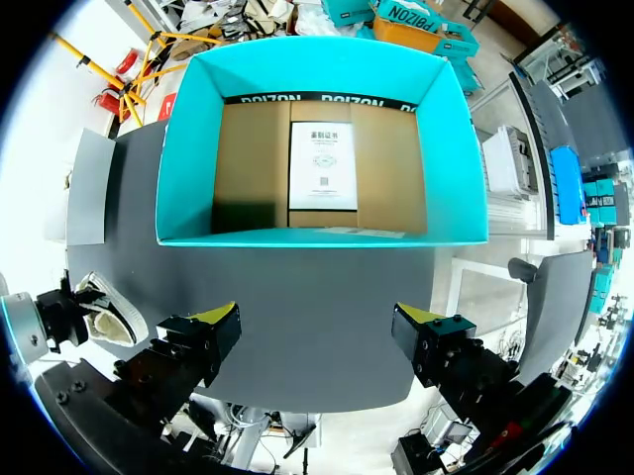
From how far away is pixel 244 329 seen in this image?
0.349m

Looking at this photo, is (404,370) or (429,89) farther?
(404,370)

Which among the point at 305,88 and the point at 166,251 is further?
the point at 166,251

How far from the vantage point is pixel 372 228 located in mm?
347

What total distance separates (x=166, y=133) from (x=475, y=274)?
4.164ft

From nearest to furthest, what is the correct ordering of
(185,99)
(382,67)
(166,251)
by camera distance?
1. (185,99)
2. (382,67)
3. (166,251)

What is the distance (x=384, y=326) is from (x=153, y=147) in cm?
63.4

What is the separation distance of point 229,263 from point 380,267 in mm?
268

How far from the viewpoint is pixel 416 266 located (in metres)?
0.353

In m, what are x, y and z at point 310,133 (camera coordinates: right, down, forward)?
(-0.015, -0.184, 0.346)

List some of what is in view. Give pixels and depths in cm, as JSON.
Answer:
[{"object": "teal box", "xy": [189, 148], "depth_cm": 24.4}, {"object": "white sheet", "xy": [322, 164], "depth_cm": 34.7}]

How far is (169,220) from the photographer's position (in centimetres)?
21.4

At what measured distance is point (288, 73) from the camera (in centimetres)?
26.6

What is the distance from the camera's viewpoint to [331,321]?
352 millimetres

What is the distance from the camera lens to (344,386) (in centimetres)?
35.6

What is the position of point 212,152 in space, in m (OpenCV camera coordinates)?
(-0.191, -0.148, 0.321)

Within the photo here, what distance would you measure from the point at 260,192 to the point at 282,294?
0.593ft

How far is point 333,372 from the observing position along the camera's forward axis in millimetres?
354
